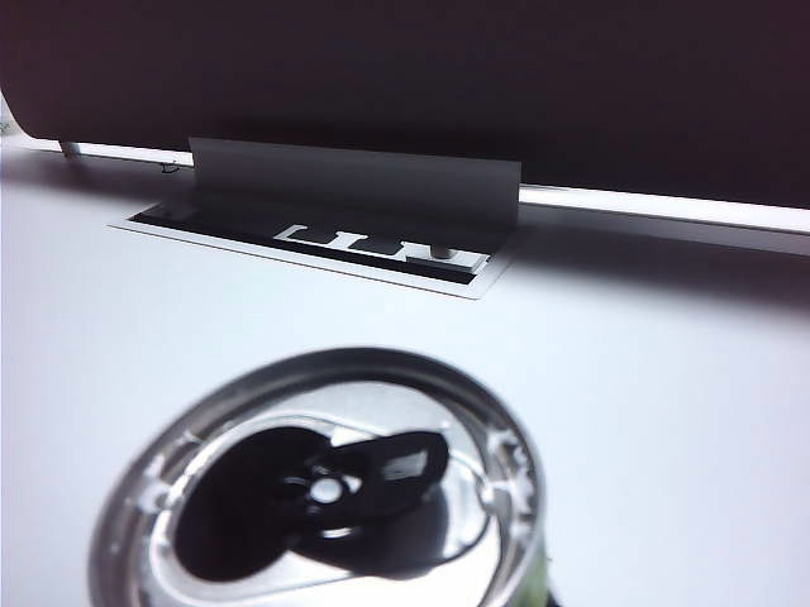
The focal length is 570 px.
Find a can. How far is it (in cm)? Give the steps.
Position in the image: (352, 474)
Opposite edges: (123, 477), (541, 477)
Size in the image = 541 − 123 = 418 px
Actual size ≈ 19.0 cm
Depth = focal length × actual size / size in the image = 570 × 19.0 / 418 = 25.9 cm
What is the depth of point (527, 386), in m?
0.295
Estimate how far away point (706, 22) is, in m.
0.339
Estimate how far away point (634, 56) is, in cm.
36.8
